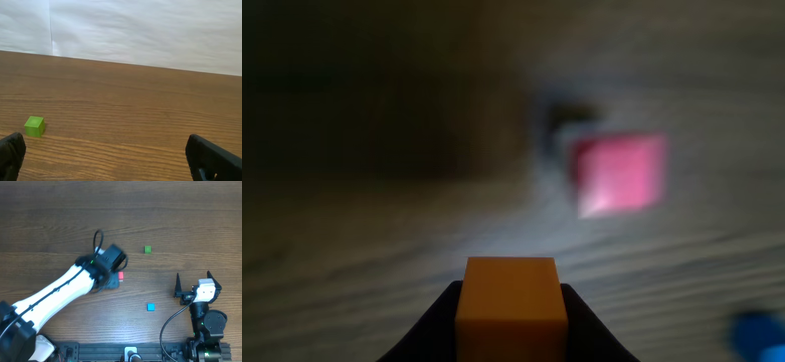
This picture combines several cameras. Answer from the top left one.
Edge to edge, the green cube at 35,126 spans 3.4 centimetres.
